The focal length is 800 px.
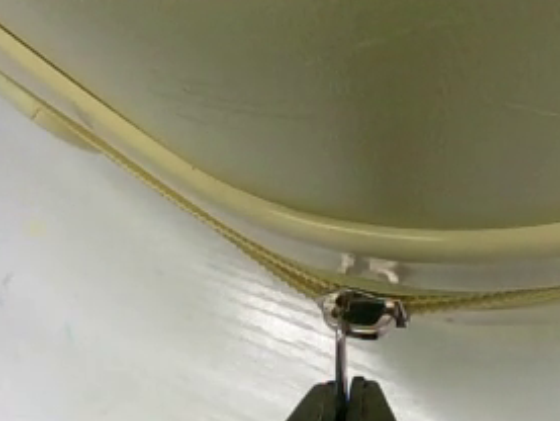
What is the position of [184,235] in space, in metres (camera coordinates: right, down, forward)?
(-0.032, 0.009, 0.284)

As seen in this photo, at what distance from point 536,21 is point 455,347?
6.47 inches

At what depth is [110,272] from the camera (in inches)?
11.46

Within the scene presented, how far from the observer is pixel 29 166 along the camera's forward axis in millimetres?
322

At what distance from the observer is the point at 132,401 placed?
27.0cm

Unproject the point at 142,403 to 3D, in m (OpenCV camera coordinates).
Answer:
(-0.046, 0.065, 0.268)

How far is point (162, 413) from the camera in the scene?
264mm

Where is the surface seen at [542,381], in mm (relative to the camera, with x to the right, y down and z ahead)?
(76, 49, 221)

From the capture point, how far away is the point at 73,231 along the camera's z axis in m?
0.30

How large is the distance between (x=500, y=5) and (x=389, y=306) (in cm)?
6.4

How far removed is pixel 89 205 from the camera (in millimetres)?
305

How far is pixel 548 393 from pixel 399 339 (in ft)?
0.16

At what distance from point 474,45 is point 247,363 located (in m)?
0.19

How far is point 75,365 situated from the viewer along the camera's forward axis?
283mm

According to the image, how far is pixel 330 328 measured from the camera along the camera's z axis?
251 mm

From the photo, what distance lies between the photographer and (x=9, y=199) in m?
0.32
